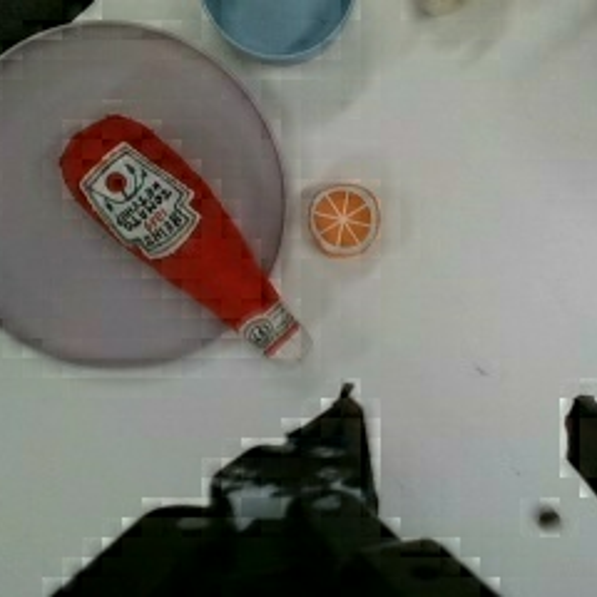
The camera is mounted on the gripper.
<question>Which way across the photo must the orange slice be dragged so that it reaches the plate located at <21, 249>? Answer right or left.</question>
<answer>left</answer>
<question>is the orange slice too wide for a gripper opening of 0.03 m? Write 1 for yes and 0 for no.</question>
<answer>1</answer>
